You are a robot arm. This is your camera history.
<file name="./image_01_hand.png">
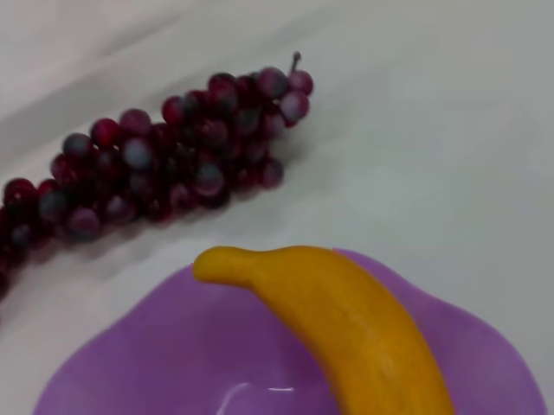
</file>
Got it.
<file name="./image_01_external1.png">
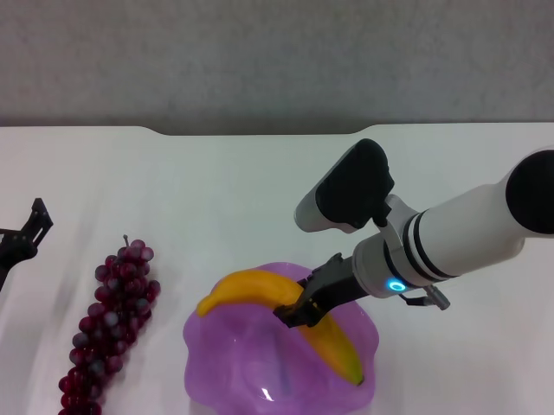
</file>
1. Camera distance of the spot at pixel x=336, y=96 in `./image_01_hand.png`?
Roughly 0.371 m.
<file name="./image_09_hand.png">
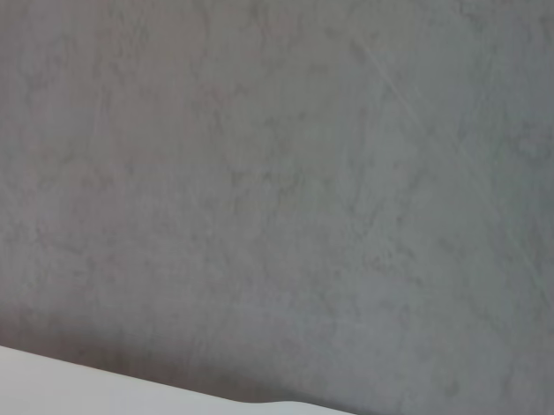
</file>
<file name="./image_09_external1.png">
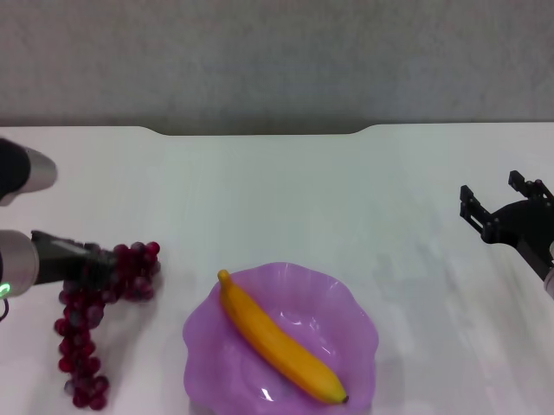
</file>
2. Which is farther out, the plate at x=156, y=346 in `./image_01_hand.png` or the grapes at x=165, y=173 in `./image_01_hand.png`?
The grapes.
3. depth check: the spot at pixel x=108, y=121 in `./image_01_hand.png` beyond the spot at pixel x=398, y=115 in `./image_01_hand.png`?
No.
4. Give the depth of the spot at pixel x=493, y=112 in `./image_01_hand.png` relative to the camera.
Roughly 0.351 m.
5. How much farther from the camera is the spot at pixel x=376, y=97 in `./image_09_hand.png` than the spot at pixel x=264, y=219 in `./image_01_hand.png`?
0.139 m.
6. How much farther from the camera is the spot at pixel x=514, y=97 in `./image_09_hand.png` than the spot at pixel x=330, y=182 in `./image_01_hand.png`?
0.098 m.
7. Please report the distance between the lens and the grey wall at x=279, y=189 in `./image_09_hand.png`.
Roughly 0.484 m.
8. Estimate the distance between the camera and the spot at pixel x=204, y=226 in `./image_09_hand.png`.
Roughly 0.507 m.
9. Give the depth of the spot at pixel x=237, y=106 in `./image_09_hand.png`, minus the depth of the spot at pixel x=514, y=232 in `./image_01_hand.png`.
0.190 m.
